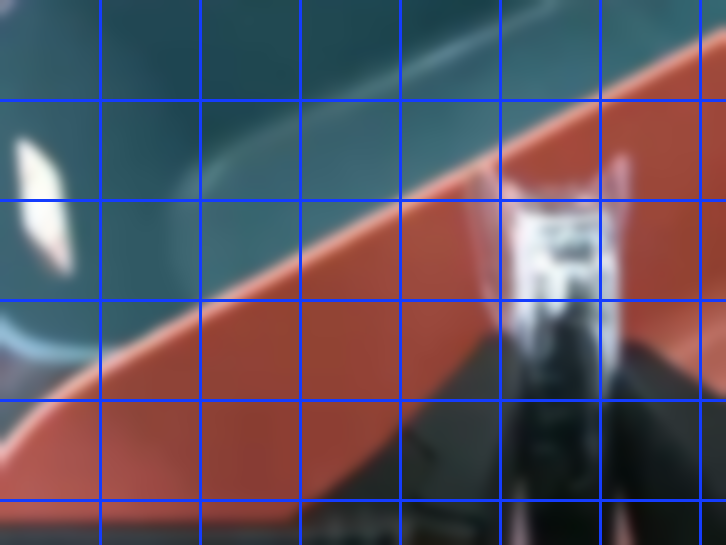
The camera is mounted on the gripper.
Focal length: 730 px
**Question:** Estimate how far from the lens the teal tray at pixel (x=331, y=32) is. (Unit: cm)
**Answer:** about 25 cm

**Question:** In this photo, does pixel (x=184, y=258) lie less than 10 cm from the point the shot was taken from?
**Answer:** nope

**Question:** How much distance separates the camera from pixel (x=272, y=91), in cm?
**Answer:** about 26 cm

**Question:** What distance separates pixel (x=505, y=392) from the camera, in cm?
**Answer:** about 9 cm

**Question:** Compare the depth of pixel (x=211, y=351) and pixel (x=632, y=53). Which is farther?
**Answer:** pixel (x=632, y=53)

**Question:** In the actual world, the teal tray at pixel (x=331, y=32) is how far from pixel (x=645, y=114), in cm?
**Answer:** about 15 cm

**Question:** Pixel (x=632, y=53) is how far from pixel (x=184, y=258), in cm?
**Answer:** about 16 cm

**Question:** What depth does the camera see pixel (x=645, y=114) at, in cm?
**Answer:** about 13 cm

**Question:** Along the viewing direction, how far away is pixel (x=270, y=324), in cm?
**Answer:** about 14 cm

